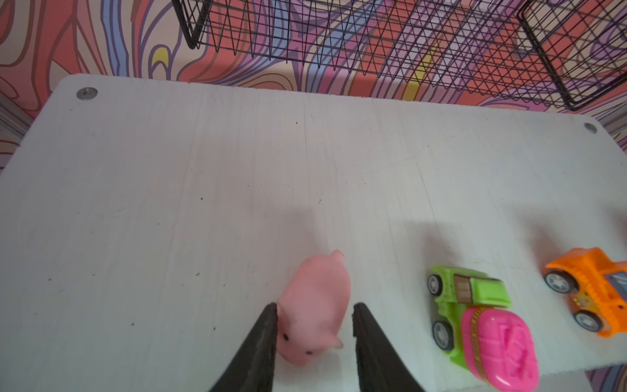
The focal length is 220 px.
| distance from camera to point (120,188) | 130mm. |
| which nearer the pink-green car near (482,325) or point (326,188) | The pink-green car near (482,325). |
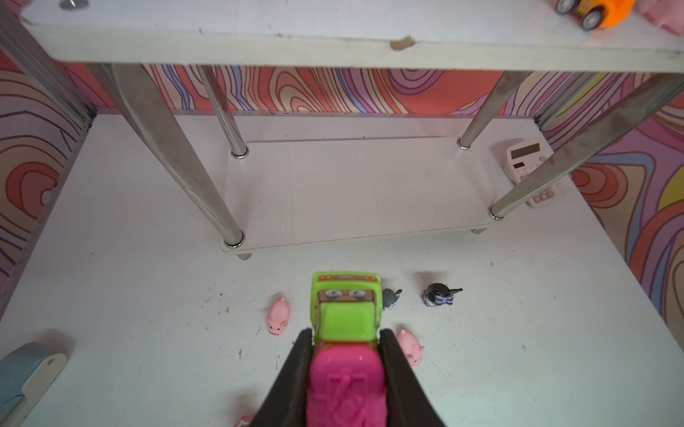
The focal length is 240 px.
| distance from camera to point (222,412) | 320mm. |
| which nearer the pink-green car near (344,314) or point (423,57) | The pink-green car near (344,314). |
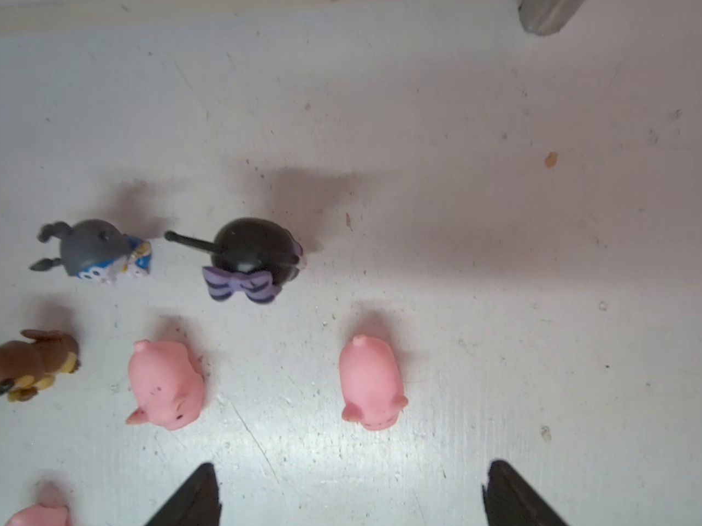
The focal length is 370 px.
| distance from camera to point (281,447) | 212mm. |
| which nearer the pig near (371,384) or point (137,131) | The pig near (371,384). |
